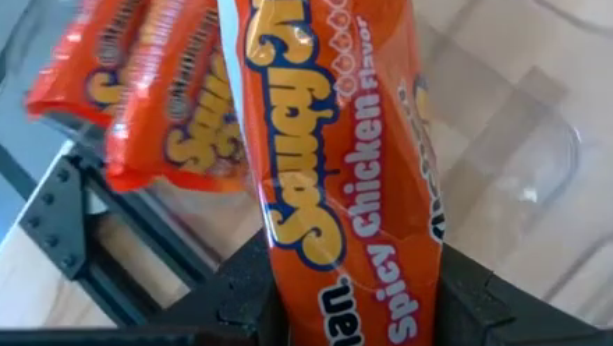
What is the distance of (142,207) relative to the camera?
296mm

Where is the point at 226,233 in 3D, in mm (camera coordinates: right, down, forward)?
(-52, 39, 293)

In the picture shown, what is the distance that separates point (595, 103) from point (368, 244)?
222 mm

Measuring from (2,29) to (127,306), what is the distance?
1.558 m

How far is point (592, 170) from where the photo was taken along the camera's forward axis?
0.234m

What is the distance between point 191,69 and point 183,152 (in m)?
0.037

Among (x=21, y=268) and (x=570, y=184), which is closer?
(x=570, y=184)

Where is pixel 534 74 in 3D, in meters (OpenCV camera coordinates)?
(0.123, -0.053, 0.243)

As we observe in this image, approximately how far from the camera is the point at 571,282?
0.776 ft

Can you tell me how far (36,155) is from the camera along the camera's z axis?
139.3cm

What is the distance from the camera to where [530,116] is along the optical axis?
9.56 inches

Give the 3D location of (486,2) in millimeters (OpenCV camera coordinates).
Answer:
(101, -96, 250)

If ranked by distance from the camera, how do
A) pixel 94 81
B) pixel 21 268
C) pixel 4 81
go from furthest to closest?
pixel 4 81, pixel 21 268, pixel 94 81

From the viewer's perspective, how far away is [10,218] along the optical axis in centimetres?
142.3

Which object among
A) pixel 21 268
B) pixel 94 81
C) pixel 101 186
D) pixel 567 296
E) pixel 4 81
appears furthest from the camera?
pixel 4 81

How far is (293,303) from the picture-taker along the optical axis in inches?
2.78

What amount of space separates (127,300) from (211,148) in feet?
0.477

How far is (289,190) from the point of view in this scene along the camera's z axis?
0.068 meters

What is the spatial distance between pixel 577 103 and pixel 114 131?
22.8cm

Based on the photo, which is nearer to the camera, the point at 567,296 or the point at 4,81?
the point at 567,296

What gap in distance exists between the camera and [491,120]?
0.815 feet
